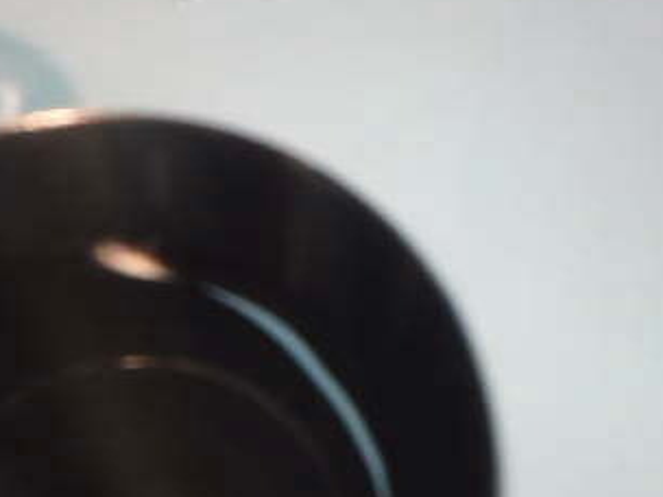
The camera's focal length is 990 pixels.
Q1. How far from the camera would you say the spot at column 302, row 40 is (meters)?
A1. It's about 0.23 m away.

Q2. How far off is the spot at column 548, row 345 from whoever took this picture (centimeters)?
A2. Looks like 19 cm.

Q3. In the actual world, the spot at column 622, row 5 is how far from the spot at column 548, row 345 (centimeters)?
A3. Around 9 cm, point to point.

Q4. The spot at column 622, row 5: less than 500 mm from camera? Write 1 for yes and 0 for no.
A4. 1

